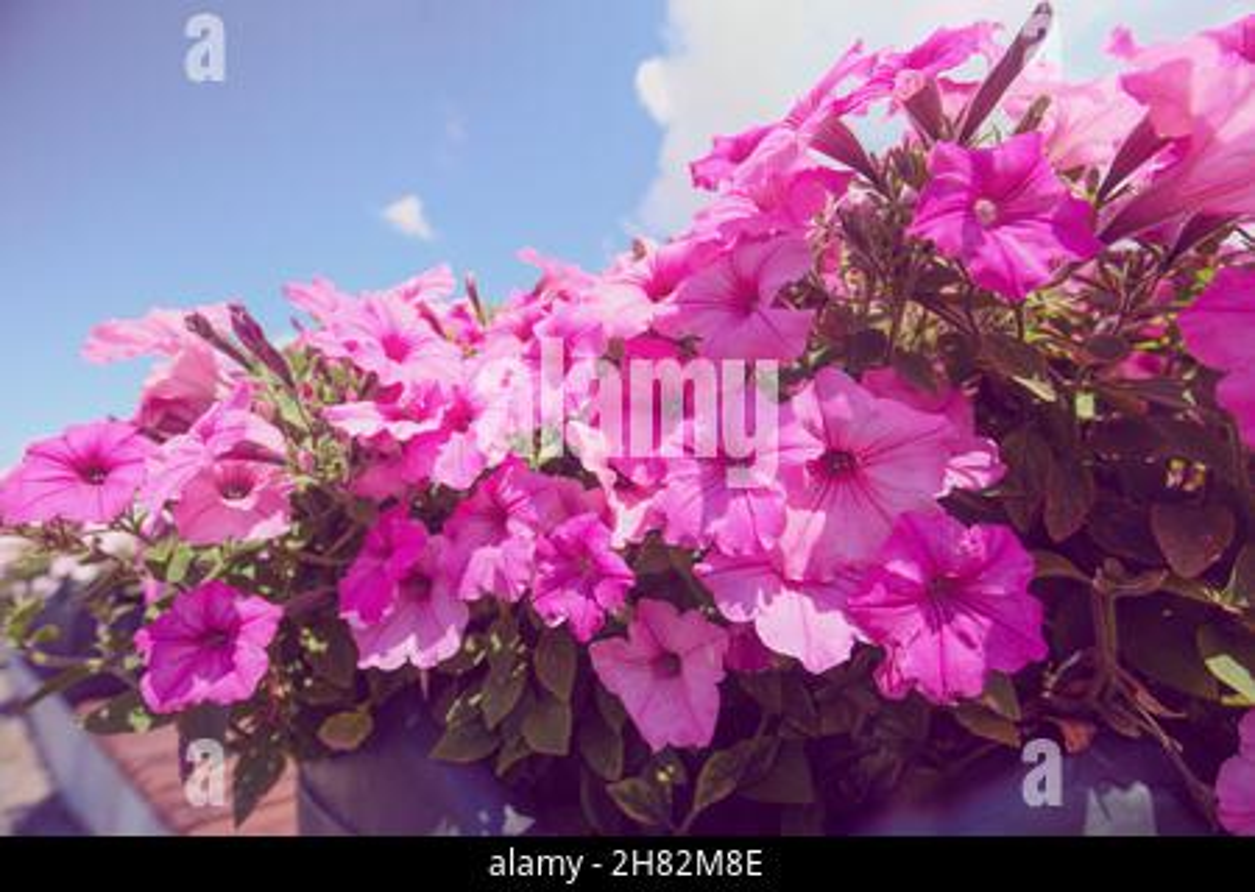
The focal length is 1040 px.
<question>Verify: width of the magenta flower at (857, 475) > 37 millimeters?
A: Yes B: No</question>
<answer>A: Yes</answer>
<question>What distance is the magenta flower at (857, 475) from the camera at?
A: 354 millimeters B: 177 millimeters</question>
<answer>A: 354 millimeters</answer>
